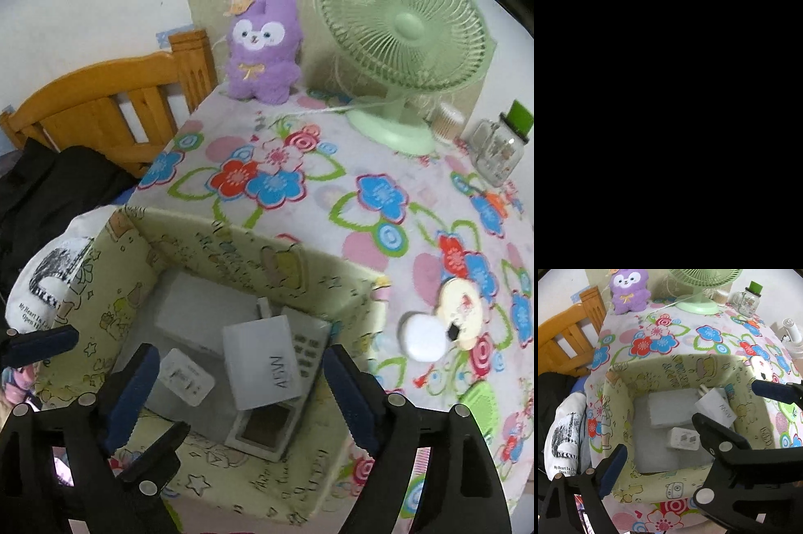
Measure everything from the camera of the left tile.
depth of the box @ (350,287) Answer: 15.5 cm
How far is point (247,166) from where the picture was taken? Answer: 31.6 cm
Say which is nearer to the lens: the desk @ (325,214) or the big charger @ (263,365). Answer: the big charger
